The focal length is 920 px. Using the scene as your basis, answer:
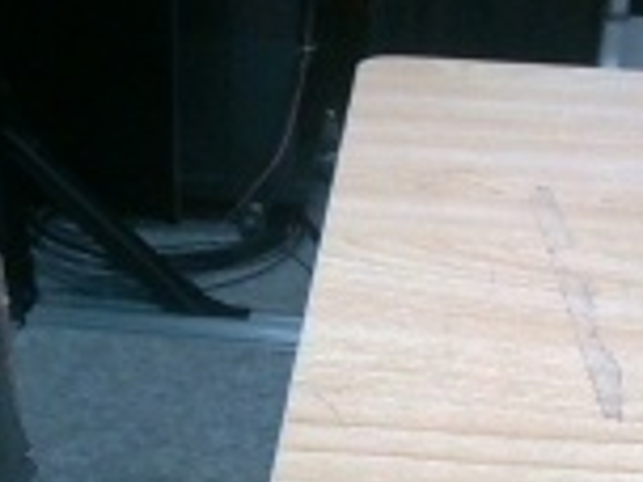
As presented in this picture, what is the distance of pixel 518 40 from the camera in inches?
46.07

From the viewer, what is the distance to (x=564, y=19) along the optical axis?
3.786 ft

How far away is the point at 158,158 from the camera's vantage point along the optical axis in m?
1.135

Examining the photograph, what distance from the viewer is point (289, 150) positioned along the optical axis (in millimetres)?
1120

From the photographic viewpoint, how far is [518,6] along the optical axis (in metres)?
1.149

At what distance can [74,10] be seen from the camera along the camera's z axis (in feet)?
3.479
